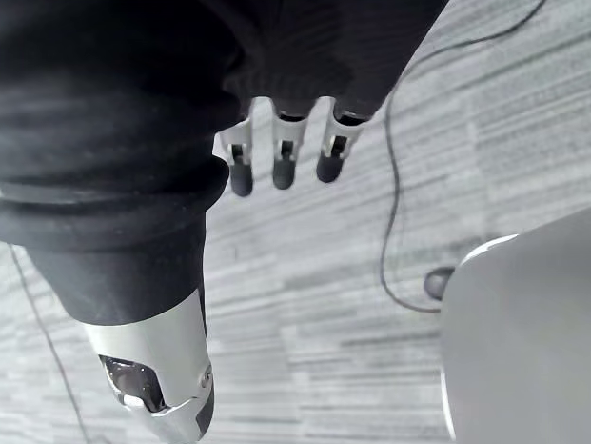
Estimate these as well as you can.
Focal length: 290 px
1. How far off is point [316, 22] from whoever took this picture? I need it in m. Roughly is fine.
0.06 m
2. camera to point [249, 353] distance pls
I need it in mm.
779 mm
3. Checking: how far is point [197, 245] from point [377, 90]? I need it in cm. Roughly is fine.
8 cm
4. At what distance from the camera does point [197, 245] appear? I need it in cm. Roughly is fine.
7 cm
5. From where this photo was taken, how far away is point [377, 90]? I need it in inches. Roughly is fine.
4 in
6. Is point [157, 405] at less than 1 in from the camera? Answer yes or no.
no
